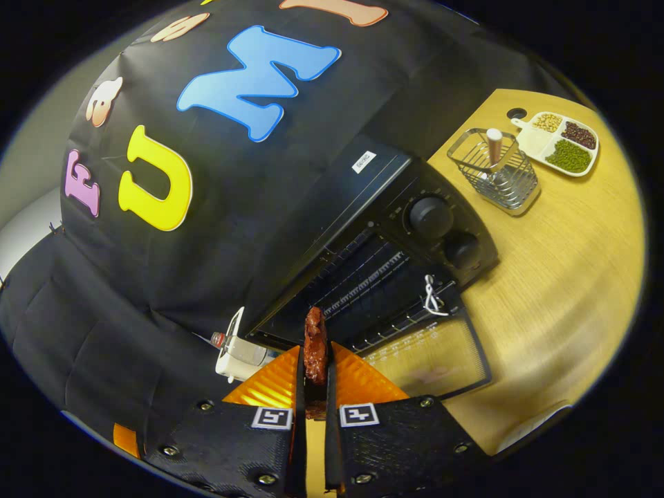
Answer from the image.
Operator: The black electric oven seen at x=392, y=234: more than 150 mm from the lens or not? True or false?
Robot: True
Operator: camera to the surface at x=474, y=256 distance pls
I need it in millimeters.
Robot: Estimated at 189 mm.
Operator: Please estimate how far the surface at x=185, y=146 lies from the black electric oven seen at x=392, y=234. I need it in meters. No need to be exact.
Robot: Looks like 0.56 m.
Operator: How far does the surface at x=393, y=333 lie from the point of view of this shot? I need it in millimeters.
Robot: Approximately 253 mm.
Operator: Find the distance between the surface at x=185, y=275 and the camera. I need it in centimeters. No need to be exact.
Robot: Depth: 65 cm.
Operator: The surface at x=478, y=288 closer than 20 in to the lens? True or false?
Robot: True
